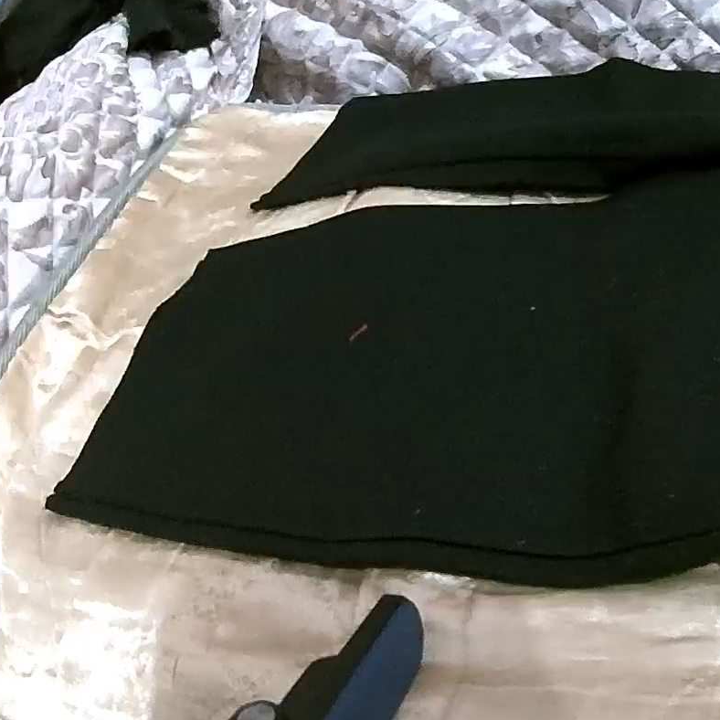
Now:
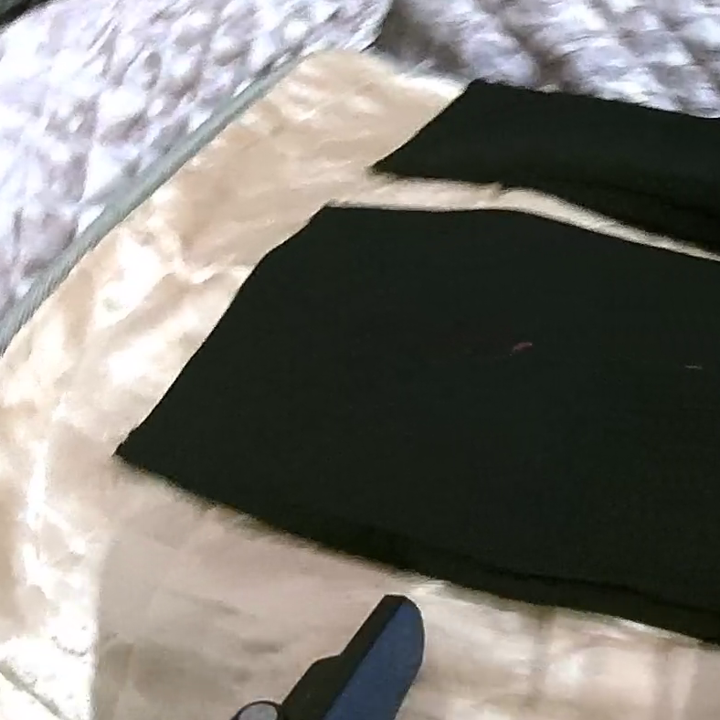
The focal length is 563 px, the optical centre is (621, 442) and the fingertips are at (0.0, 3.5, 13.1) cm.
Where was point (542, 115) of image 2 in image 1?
[412, 113]
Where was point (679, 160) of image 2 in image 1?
[532, 118]
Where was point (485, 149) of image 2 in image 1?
[357, 159]
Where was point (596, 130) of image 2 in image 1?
[463, 112]
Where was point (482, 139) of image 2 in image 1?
[355, 151]
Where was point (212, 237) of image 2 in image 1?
[118, 307]
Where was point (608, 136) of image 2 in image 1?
[474, 115]
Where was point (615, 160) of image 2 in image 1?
[477, 134]
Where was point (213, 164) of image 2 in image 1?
[115, 242]
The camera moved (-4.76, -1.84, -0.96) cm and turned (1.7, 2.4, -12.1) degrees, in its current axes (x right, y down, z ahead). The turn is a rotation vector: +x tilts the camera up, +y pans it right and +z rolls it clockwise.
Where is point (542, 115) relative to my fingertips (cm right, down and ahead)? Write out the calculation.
Match in image 1: (412, 113)
Lens distortion: too large to triangulate
Estimated depth ≈ 27.5 cm
Right of the camera ≈ -4.4 cm
Down from the camera ≈ -18.3 cm
From the fingertips = (right, down, depth) − fingertips = (-4.4, -18.3, 27.5) − (0.0, 3.5, 13.1) = (-4.4, -21.8, 14.4) cm
Between the fingers? no
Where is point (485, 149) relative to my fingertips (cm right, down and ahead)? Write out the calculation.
Match in image 1: (357, 159)
Lens distortion: too large to triangulate
Estimated depth ≈ 24.1 cm
Right of the camera ≈ -6.6 cm
Down from the camera ≈ -14.2 cm
From the fingertips = (right, down, depth) − fingertips = (-6.6, -14.2, 24.1) − (0.0, 3.5, 13.1) = (-6.6, -17.7, 11.0) cm
Between the fingers? no
